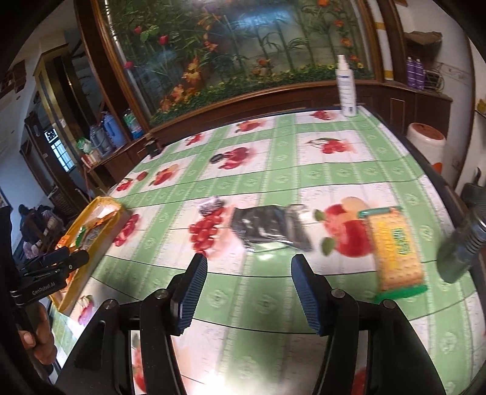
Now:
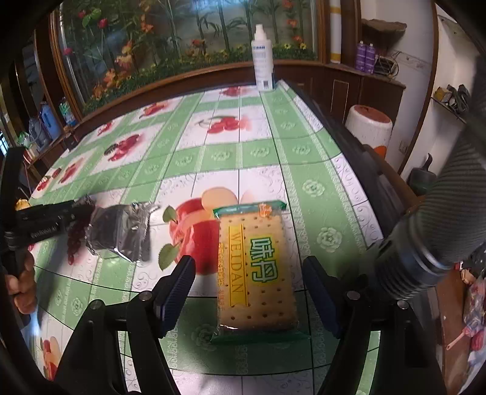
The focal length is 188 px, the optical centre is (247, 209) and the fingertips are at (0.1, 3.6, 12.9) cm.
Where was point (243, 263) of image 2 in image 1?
[391, 243]
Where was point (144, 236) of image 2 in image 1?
[305, 231]
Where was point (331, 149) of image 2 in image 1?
[417, 171]
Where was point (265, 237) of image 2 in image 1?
[399, 228]
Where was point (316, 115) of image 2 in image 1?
[402, 142]
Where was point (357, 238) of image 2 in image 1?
[441, 233]
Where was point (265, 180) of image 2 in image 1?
[382, 193]
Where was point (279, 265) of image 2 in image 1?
[410, 244]
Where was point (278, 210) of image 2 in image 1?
[401, 212]
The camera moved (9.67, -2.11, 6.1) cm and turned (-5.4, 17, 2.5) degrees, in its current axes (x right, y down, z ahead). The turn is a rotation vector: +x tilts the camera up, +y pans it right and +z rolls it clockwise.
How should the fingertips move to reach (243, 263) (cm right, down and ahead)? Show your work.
Match in image 1: (391, 243)
Lens distortion: too large to triangulate
Estimated depth ≈ 11.7 cm
Right of the camera = (x - centre x) × depth / focal length = (243 - 247) × 11.7 / 188 = -0.2 cm
Down from the camera = (y - centre y) × depth / focal length = (263 - 209) × 11.7 / 188 = 3.4 cm
Offset = (right, down, depth) - fingertips = (-0.2, 3.4, 11.7) - (0.1, 3.6, 12.9) = (-0.3, -0.2, -1.2) cm
Is that point where the fingertips would close? yes
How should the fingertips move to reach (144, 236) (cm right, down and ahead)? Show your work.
Match in image 1: (305, 231)
Lens distortion: too large to triangulate
Estimated depth ≈ 14.9 cm
Right of the camera ≈ -9.3 cm
Down from the camera ≈ 2.5 cm
Offset = (right, down, depth) - fingertips = (-9.3, 2.5, 14.9) - (0.1, 3.6, 12.9) = (-9.4, -1.1, 2.0) cm
Is that point where the fingertips would close? no
